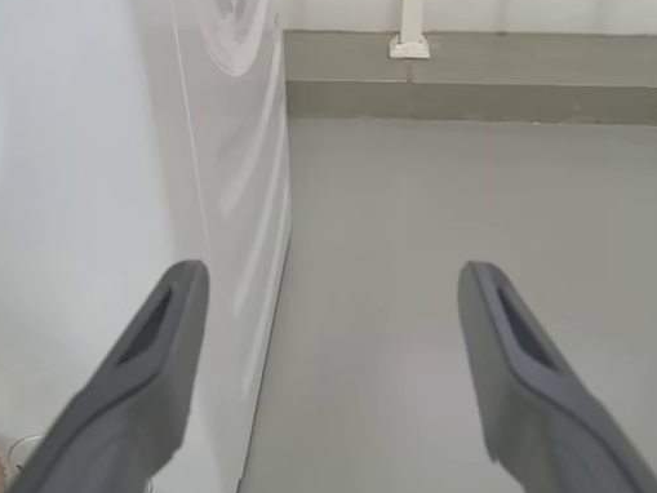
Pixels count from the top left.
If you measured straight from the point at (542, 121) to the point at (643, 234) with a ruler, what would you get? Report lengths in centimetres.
About 34.1 centimetres
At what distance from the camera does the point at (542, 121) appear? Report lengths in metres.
About 1.162 metres
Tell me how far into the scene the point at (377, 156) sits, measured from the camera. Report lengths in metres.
About 1.081 metres
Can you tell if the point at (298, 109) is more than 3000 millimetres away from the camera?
No
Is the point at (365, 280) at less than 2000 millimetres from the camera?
Yes
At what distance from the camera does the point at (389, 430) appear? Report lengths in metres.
About 0.636 metres
